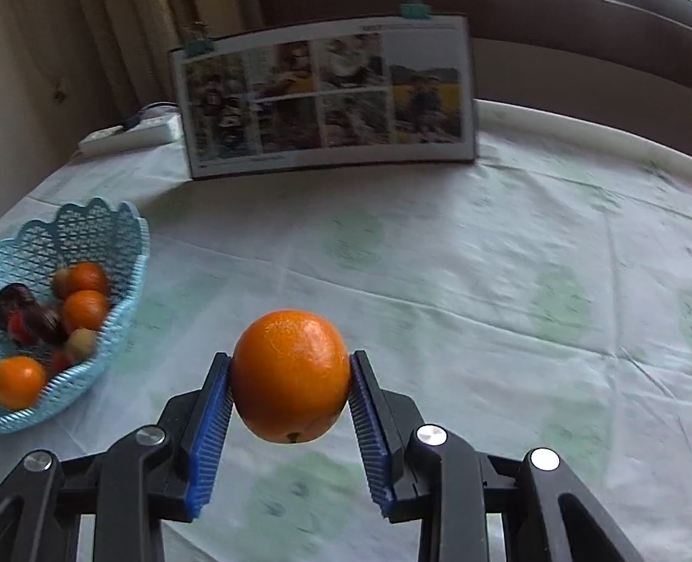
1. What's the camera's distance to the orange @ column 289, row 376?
10.1 centimeters
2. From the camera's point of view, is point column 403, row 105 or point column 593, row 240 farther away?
point column 403, row 105
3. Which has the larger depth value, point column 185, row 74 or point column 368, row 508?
point column 185, row 74
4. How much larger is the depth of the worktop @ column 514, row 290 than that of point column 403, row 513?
16.5 centimeters
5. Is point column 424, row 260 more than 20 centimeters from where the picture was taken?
yes
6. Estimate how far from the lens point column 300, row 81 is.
32.4 centimeters
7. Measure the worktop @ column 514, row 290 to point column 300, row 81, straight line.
25.8 centimeters
